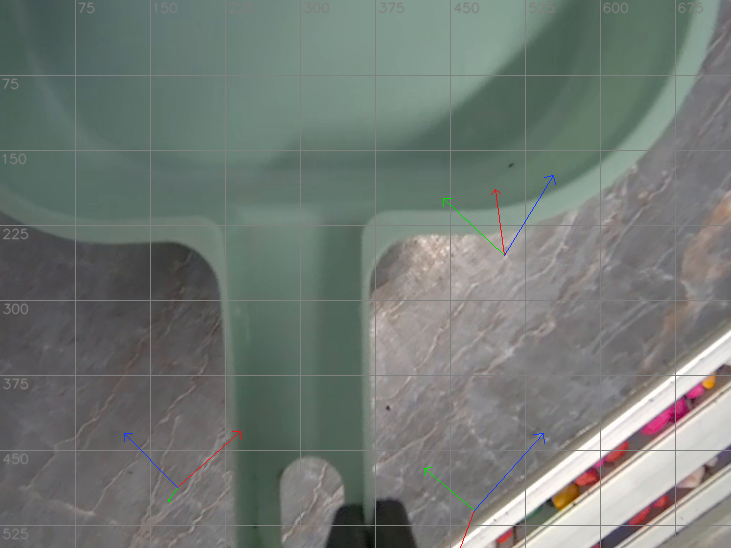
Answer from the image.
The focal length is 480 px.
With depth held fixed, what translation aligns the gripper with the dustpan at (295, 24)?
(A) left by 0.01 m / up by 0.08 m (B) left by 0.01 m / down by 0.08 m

A

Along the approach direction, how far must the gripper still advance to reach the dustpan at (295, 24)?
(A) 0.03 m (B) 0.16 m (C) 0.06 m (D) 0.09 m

C

